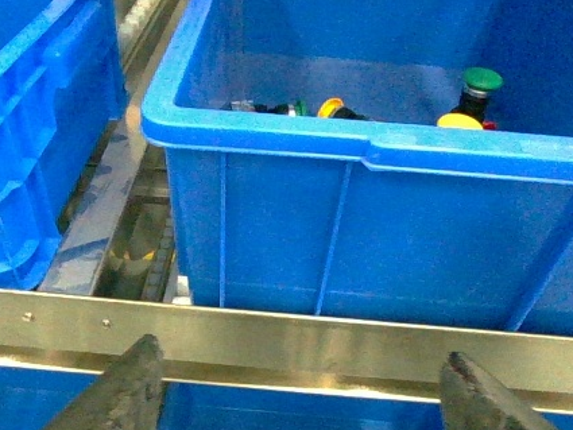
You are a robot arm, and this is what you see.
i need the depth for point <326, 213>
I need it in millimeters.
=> 322 mm
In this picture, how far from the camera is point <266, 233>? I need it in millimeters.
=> 335 mm
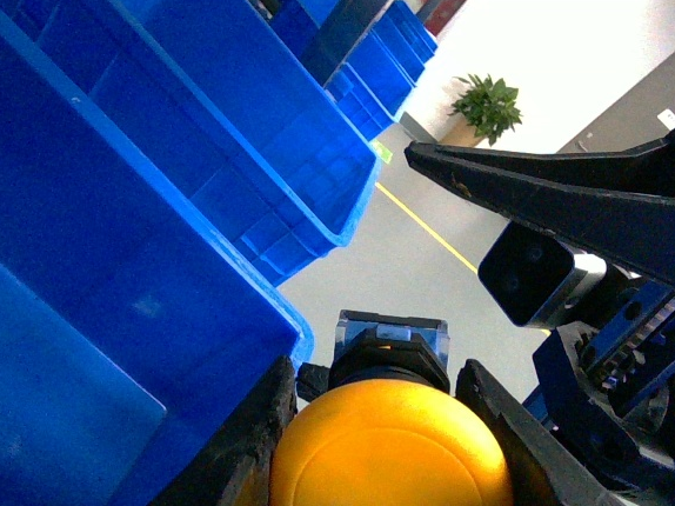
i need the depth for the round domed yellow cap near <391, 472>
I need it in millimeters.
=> 69 mm
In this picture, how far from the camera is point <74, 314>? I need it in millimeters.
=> 381 mm
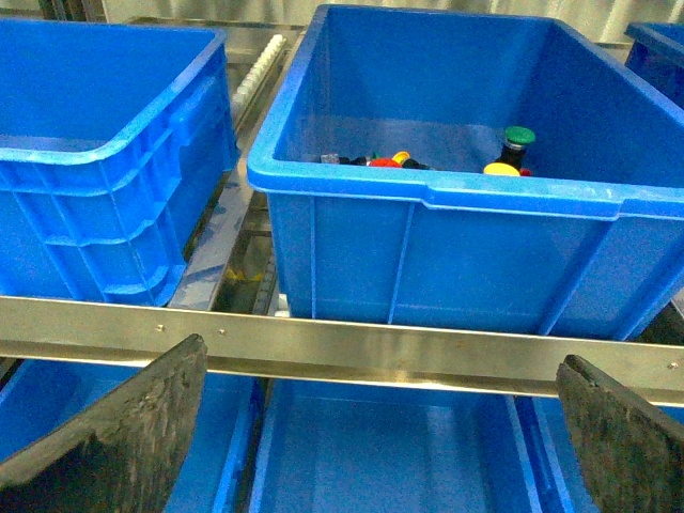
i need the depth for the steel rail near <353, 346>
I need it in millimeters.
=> 351 mm
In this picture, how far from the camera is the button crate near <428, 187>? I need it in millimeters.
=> 269 mm
